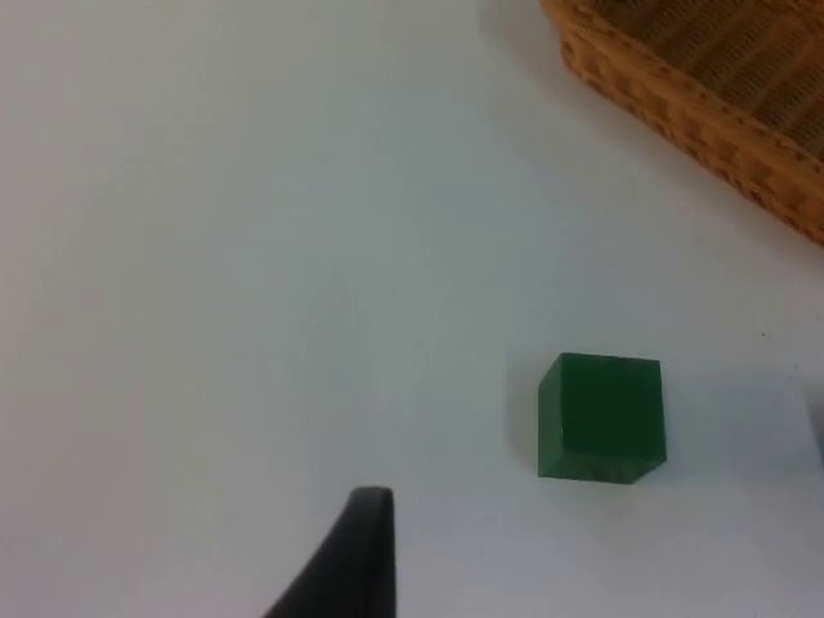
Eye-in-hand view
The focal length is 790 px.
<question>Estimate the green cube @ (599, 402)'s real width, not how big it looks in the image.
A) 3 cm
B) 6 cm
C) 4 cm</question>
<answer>B</answer>
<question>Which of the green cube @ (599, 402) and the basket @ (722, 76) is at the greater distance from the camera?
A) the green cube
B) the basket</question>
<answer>B</answer>
